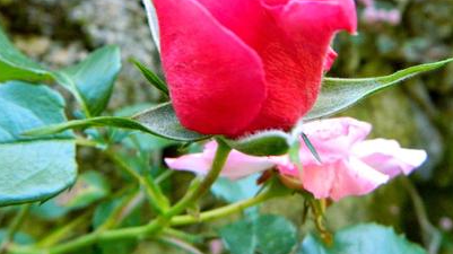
length the green sepal @ (138, 122) please
(Unit: centimeters) No need to be exact. Don't use digits. -> Four centimetres
Need to know the nearer one: the green sepal @ (138, 122) or the lighter pink rose flower @ (336, 160). -> The green sepal
